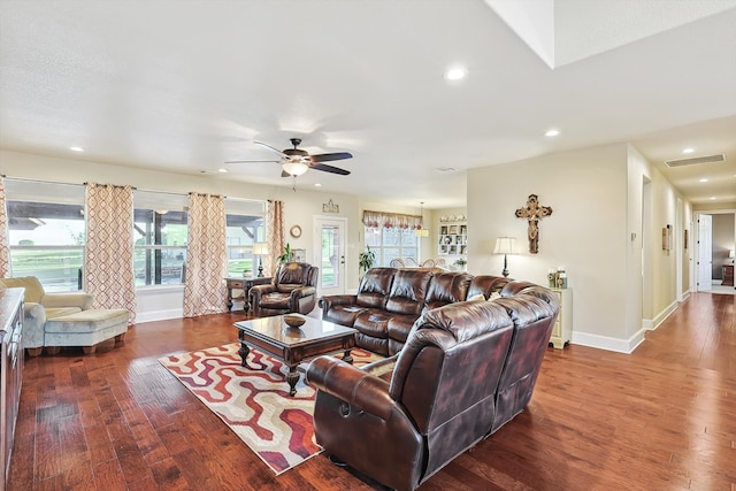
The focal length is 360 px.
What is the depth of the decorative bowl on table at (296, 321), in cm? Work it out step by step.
Opposite edges: (283, 320), (306, 321)
True span ≈ 21.8 cm
Apparent span = sqrt((306 - 283)^2 + (321 - 320)^2) = 23 px
Depth = focal length * true span / apparent span = 360 * 21.8 / 23 = 341.2 cm
